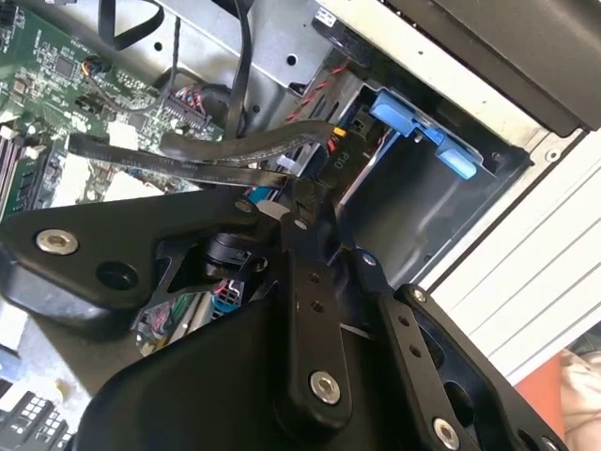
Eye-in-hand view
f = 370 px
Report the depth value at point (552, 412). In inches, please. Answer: 21.8
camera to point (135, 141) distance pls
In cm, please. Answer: 28.4
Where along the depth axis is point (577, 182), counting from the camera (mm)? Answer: 312
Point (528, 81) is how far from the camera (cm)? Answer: 12.0
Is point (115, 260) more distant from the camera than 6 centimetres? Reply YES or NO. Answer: YES.
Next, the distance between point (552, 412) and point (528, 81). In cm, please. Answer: 62.4
